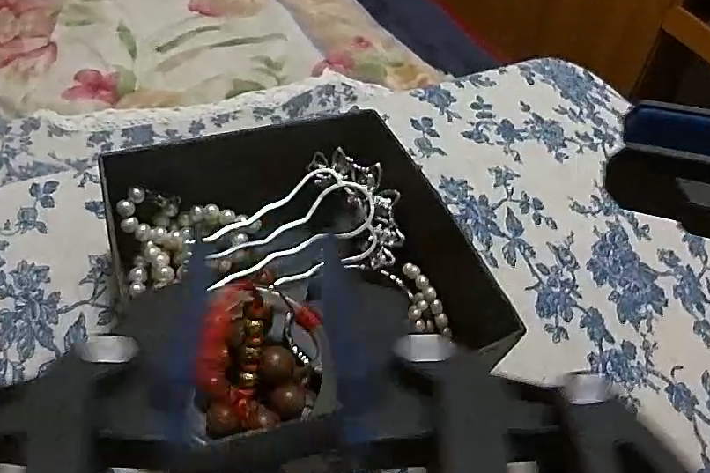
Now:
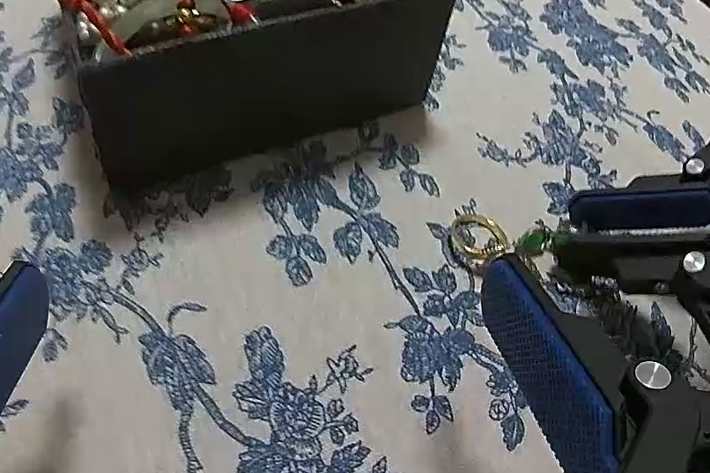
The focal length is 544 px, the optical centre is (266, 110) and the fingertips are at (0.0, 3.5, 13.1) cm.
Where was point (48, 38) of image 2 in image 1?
[98, 286]
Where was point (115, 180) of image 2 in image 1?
out of view
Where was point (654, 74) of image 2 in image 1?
[685, 319]
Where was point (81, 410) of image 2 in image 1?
out of view
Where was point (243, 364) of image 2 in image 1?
out of view
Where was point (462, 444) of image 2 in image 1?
out of view
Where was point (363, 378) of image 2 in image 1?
out of view
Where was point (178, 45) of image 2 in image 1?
[263, 431]
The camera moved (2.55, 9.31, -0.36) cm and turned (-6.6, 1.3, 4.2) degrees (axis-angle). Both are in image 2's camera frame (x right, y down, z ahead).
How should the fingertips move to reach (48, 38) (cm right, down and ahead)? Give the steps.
Match in image 1: (98, 286)
Lens distortion: too large to triangulate
Depth by eye ≈ 23.9 cm
Right of the camera ≈ -10.2 cm
Down from the camera ≈ -3.4 cm
Offset = (right, down, depth) − fingertips = (-10.2, -3.4, 23.9) − (0.0, 3.5, 13.1) = (-10.2, -6.9, 10.8) cm
Would the fingertips close on that exact spot? no
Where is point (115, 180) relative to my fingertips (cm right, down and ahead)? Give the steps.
Match in image 1: out of view, so can't triangulate
Depth by eye ≈ 17.4 cm
Right of the camera ≈ -5.0 cm
Down from the camera ≈ 2.3 cm
Offset = (right, down, depth) − fingertips = (-5.0, 2.3, 17.4) − (0.0, 3.5, 13.1) = (-5.0, -1.2, 4.3) cm
Would the fingertips close on that exact spot? no
